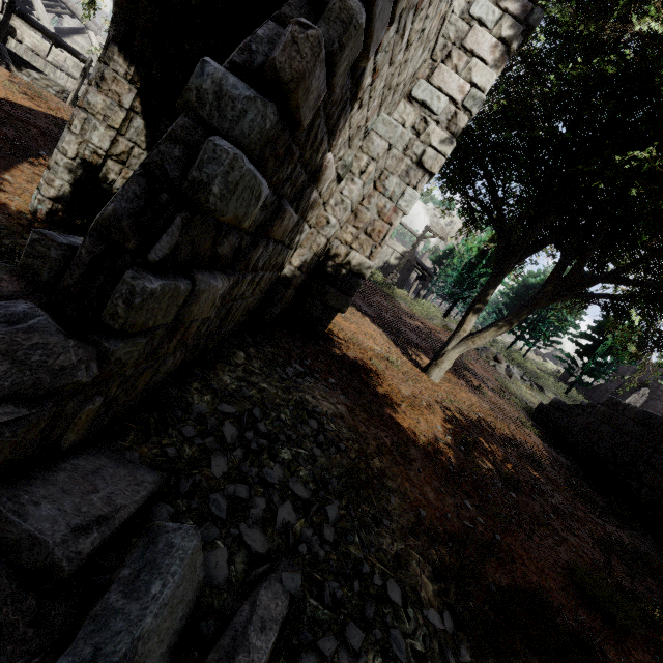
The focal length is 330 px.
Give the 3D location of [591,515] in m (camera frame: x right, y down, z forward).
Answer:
(5.54, 3.93, 7.08)

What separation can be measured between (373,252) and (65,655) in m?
6.58

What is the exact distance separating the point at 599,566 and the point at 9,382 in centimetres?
756

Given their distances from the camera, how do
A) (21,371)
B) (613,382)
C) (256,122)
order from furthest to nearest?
(613,382), (256,122), (21,371)

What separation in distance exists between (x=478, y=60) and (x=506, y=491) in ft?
25.9

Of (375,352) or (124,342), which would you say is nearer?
(124,342)

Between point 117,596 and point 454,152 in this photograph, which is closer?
point 117,596

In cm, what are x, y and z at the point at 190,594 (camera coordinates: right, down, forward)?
(-79, 147, 185)

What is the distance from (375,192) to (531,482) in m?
6.79

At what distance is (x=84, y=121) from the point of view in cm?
471

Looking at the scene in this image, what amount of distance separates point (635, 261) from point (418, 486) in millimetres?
7024

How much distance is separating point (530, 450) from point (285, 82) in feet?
32.4

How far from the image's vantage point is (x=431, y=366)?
8.98 meters

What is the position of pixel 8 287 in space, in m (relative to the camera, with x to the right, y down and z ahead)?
(-1.73, -0.24, 1.78)

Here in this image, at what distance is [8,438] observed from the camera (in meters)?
1.48

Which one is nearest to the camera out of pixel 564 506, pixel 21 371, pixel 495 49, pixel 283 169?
pixel 21 371

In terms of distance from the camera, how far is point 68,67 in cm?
1830

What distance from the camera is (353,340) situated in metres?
8.46

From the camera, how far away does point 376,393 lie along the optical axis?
6.20m

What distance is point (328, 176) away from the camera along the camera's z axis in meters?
4.30

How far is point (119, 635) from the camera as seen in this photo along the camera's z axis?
1.40 m

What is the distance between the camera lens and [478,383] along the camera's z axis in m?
11.3

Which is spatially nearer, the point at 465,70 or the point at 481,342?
the point at 465,70
